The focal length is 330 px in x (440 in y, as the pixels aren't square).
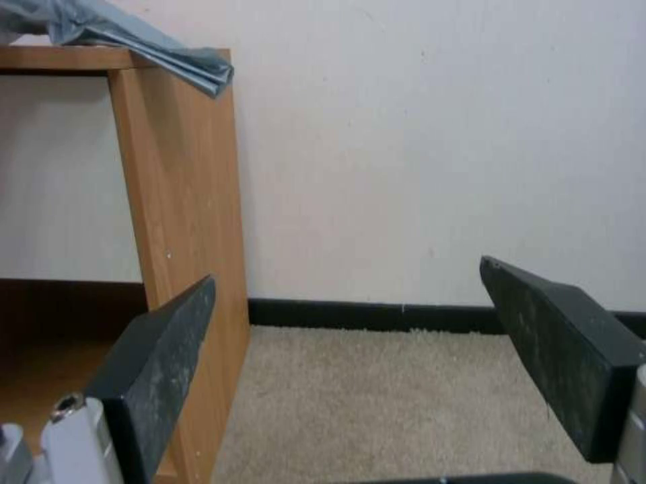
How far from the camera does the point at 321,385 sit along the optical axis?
0.671 m

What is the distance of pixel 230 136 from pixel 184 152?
0.187 m

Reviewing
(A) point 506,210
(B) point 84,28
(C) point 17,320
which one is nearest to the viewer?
(B) point 84,28

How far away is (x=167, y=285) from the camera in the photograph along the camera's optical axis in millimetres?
356

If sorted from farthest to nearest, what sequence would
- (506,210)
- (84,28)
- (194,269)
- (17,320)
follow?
(506,210), (17,320), (194,269), (84,28)

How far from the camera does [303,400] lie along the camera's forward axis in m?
0.639

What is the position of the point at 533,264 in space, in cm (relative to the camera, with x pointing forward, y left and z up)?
(77.7, -50.1, -3.7)

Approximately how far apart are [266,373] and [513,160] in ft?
2.040

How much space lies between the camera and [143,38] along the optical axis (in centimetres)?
30.0

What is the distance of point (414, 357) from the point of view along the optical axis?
73.8 cm

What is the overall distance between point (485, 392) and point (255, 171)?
1.928 feet

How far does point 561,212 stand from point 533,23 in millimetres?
321

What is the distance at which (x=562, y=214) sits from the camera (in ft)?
2.415

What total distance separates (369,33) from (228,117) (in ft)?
0.932

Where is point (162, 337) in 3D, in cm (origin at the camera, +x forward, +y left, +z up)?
(8.9, 4.4, -1.9)

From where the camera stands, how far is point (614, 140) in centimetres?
68.2

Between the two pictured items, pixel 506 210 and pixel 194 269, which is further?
pixel 506 210

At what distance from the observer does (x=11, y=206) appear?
327 millimetres

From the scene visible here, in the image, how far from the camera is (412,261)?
0.768m

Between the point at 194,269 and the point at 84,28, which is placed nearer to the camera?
the point at 84,28

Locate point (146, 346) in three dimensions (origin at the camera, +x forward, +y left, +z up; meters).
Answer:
(0.086, 0.047, -0.020)

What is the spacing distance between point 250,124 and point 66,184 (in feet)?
1.231

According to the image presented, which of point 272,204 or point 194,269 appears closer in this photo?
point 194,269
